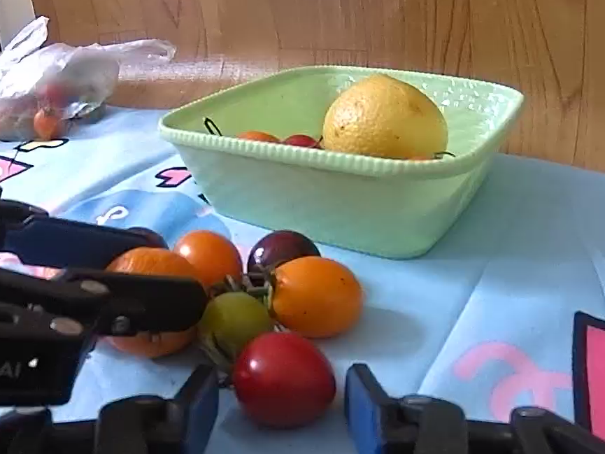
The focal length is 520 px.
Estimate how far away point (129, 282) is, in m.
0.14
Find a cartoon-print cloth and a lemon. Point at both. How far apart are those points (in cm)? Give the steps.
Cartoon-print cloth: pixel (550, 299), depth ≈ 19.5 cm
Lemon: pixel (382, 115), depth ≈ 24.6 cm
Offset in the image plane ≈ 10.6 cm
Depth offset = 24.6 - 19.5 = 5.1 cm
Total distance = √(offset in the image plane² + depth offset²) = √(10.6² + 5.1²) = 11.8 cm
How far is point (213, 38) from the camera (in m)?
0.49
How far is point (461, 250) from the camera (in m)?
0.24
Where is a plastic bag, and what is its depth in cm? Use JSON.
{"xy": [29, 94], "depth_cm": 45.4}
